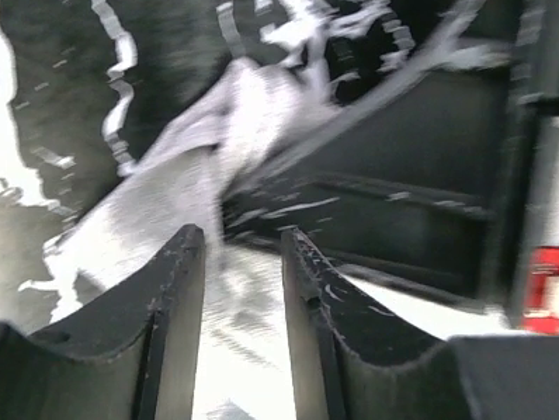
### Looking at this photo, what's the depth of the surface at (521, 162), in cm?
Somewhere near 12.5 cm.

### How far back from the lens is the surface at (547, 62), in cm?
It's roughly 12.0 cm from the lens.

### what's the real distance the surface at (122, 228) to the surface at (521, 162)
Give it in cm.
They're about 11.6 cm apart.

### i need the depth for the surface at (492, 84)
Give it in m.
Roughly 0.134 m from the viewpoint.

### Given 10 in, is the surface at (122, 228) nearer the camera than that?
Yep

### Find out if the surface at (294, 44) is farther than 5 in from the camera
Yep

